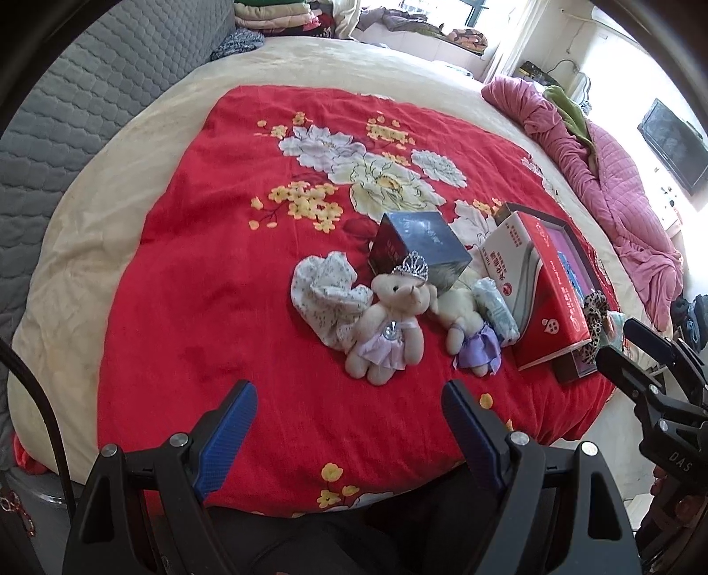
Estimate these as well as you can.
**Question:** How much distance separates the camera from the crowned teddy at 389,322? (in centimeters)
**Answer:** 23.3 centimeters

**Question:** Given the crumpled floral cloth at 322,292 and pixel 366,154, return the one farther from the camera.
**Answer:** pixel 366,154

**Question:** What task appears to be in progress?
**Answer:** Picking up or tidying items on a bed

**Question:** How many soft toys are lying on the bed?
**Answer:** Two soft toys

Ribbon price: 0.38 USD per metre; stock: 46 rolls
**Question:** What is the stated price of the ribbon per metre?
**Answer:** 0.38 USD

**Question:** What distance separates the red floral blanket at 186,274 from the camera? (in centimeters)
**Answer:** 23.6 centimeters

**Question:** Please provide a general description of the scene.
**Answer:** A bed with a padded grey headboard is covered by cream bedding and a red floral blanket, on which soft toys, boxes and a crumpled cloth have been placed. Black gripper jaws with blue pads are visible in the foreground. Folded textiles, a pink quilt and a wall-mounted screen can be seen towards the back of the room.

**Question:** Give me the range from the camera to the dark blue box at 423,250. (in centimeters)
**Answer:** 24.8 centimeters

